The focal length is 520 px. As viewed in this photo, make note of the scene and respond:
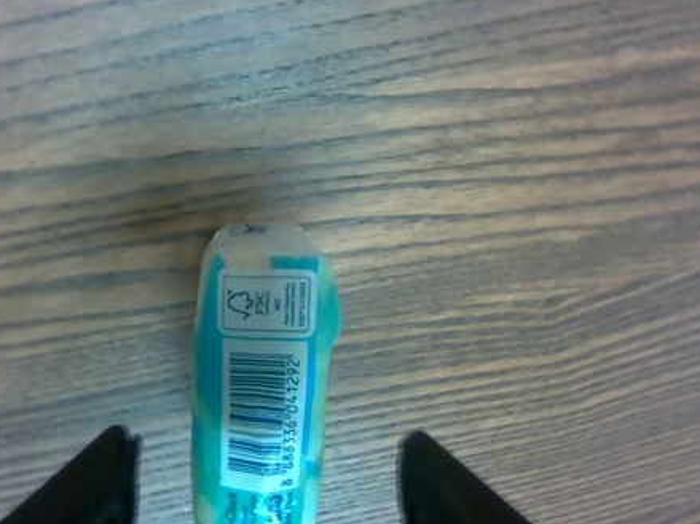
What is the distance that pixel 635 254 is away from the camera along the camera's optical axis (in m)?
0.18

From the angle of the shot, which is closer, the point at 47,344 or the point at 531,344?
the point at 47,344

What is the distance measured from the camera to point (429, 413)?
17.2 centimetres

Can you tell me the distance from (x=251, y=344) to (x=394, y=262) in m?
0.09

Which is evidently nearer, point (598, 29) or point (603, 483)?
point (598, 29)

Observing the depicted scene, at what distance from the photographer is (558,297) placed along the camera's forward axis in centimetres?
17.7

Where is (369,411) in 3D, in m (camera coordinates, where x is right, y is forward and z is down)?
(0.006, 0.166, 0.048)

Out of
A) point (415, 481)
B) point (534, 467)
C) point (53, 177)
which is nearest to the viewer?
point (415, 481)

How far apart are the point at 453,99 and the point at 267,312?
0.10 meters

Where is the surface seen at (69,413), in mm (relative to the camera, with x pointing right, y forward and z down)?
(-81, 140, 44)

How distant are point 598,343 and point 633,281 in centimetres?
2.3

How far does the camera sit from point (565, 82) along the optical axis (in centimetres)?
16.5

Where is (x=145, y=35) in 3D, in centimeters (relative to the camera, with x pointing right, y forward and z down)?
(-5.3, 12.9, -5.9)

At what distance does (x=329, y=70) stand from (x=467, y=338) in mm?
93

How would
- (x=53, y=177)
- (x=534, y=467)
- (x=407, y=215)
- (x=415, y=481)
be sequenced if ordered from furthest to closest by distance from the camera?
(x=534, y=467)
(x=407, y=215)
(x=53, y=177)
(x=415, y=481)

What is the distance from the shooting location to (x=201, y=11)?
0.13 m

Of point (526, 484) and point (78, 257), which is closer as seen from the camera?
point (78, 257)

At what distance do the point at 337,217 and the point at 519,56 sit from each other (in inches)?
2.81

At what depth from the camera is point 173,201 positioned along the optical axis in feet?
0.45

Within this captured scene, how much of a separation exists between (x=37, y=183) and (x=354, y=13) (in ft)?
0.32

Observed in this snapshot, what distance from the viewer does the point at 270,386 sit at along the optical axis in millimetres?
81

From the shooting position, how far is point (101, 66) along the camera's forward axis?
0.13 metres

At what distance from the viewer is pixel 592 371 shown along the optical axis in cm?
18.6
